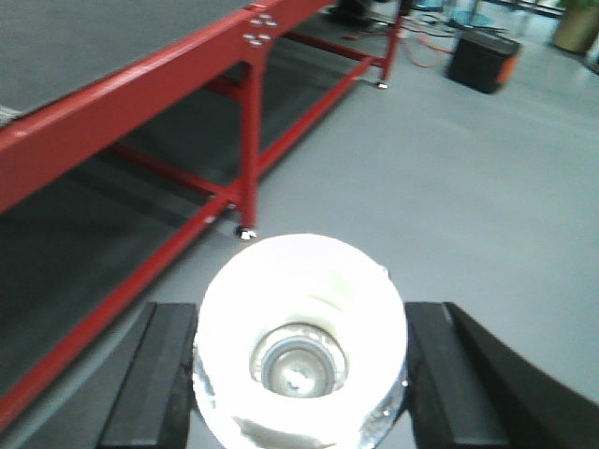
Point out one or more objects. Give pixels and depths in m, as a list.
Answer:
- grey floor (467, 187): 1.963 m

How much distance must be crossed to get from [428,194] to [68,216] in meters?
1.379

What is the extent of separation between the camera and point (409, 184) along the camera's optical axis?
195.2 centimetres

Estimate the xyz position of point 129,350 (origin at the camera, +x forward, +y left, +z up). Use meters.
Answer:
(0.103, 0.037, -0.031)

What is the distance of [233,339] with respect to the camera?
9.8 centimetres

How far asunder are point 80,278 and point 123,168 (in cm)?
55.1

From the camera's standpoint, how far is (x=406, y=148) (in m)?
2.139

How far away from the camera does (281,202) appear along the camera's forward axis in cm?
181.3

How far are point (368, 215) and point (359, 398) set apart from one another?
5.615ft

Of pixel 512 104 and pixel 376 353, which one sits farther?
pixel 512 104

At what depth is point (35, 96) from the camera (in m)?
0.694

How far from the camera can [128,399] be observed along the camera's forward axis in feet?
0.299

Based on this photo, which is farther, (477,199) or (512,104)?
(512,104)

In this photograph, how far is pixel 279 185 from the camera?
1886mm

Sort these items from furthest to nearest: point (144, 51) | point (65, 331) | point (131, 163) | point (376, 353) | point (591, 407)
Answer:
point (131, 163) > point (65, 331) > point (144, 51) > point (376, 353) > point (591, 407)

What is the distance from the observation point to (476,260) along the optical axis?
1.663m

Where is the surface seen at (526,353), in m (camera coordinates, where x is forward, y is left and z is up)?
(1.387, -0.675, -0.428)

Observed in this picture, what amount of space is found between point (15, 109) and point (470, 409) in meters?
0.739
